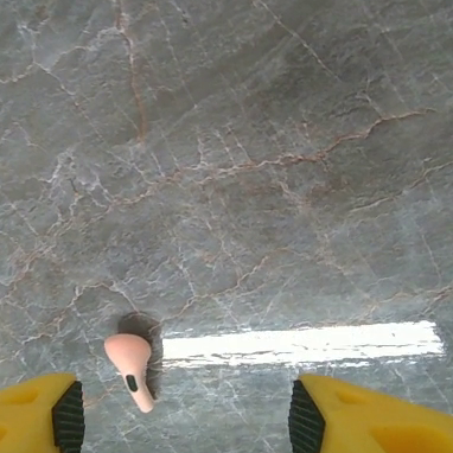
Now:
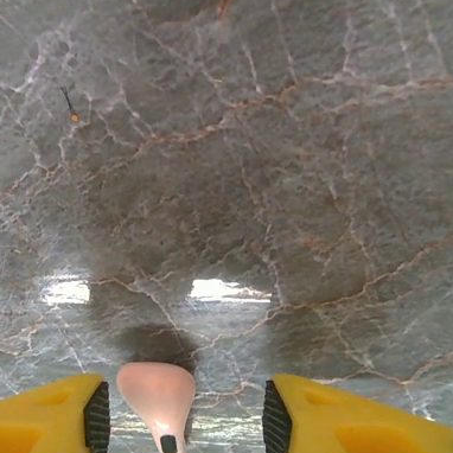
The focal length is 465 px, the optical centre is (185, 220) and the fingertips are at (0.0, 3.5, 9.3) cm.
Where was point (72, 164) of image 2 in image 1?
[77, 218]
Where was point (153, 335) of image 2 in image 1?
[126, 318]
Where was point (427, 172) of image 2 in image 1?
[254, 212]
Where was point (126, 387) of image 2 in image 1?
[112, 355]
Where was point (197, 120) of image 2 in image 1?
[135, 191]
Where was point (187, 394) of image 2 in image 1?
[144, 353]
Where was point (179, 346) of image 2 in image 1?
[142, 326]
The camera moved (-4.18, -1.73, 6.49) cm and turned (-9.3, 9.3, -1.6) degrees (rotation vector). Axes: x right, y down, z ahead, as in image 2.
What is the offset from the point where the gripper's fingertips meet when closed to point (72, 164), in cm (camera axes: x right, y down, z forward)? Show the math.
In image 1: (77, 218)
Lens distortion: small
Without the rotation = (77, 218) rotated by (9.3, -9.3, 1.6) degrees = (-8, 135)
Parallax in x = -8 - 72 = -80 px
Pixels from centre = -8 - 185 = -193 px
Depth = (focal length · move right - pixels from centre · move ahead) / parallax = (465 · (-4.18) - (-193) · 6.49) / (-80) = (-1943.7 - (-1252.57)) / (-80) = -691.13 / (-80) = 8.6 cm
Right of the camera = (x - centre x) · depth / focal length = (72 - 185) · 8.6 / 465 = -2.1 cm
Down from the camera = (y - centre y) · depth / focal length = (164 - 220) · 8.6 / 465 = -1.0 cm
Offset = (right, down, depth) - fingertips = (-2.1, -1.0, 8.6) - (0.0, 3.5, 9.3) = (-2.1, -4.5, -0.7) cm
Would closing now pinch that exact spot? no
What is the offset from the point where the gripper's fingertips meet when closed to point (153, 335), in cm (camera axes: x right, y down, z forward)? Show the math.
In image 1: (126, 318)
Lens distortion: small
Without the rotation = (126, 318) rotated by (9.3, -9.3, 1.6) degrees = (47, 240)
Parallax in x = 47 - 153 = -106 px
Pixels from centre = 47 - 185 = -138 px
Depth = (focal length · move right - pixels from centre · move ahead) / parallax = (465 · (-4.18) - (-138) · 6.49) / (-106) = (-1943.7 - (-895.62)) / (-106) = -1048.08 / (-106) = 9.9 cm
Right of the camera = (x - centre x) · depth / focal length = (153 - 185) · 9.9 / 465 = -0.7 cm
Down from the camera = (y - centre y) · depth / focal length = (335 - 220) · 9.9 / 465 = 2.4 cm
Offset = (right, down, depth) - fingertips = (-0.7, 2.4, 9.9) - (0.0, 3.5, 9.3) = (-0.7, -1.1, 0.6) cm
Would closing now pinch that exact spot? maybe
